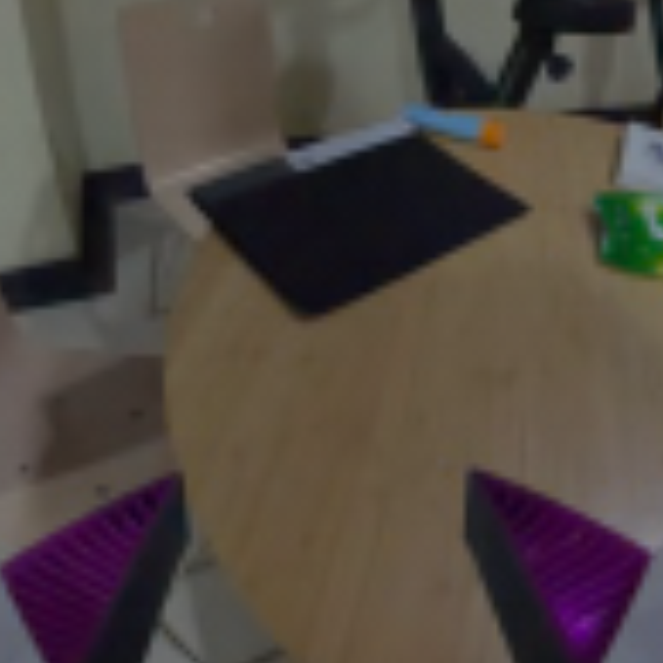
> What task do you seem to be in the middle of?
I seem to be reaching over a table with an open, empty gripper, perhaps to move or pick up one of the items on it.
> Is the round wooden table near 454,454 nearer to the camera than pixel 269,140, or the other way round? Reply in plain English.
It looks like the round wooden table near 454,454 is nearer.
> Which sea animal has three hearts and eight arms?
An octopus
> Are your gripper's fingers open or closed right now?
They are open, with a wide gap between them.
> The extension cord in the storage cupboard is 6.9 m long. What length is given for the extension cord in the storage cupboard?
The extension cord is 6.9 m long.
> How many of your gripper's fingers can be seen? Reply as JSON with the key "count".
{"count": 2}
